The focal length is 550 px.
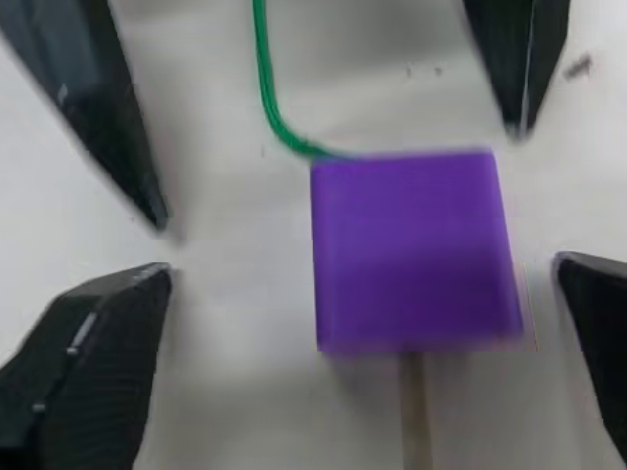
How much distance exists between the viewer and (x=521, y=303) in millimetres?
100

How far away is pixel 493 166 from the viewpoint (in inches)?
3.47

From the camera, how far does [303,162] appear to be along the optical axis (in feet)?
0.372

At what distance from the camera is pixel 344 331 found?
79 mm

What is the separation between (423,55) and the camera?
119 millimetres

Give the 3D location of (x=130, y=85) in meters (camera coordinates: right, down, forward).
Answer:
(-0.033, -0.027, 0.098)

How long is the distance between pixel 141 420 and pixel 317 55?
0.271 feet

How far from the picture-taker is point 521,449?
0.091 metres

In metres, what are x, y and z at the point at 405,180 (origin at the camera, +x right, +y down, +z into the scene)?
(0.015, -0.009, 0.088)

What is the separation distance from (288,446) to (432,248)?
0.043m

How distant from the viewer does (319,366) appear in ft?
0.325

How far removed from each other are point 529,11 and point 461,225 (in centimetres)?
4.0

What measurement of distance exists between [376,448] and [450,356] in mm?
21

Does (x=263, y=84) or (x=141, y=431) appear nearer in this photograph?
(x=141, y=431)

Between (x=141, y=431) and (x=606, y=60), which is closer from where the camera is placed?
(x=141, y=431)

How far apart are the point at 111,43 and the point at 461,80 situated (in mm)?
71

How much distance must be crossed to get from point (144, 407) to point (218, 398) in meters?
0.017

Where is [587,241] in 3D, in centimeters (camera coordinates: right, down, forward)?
(5.2, 0.1, 10.4)

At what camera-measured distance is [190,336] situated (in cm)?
10.3

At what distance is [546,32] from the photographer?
3.73 inches
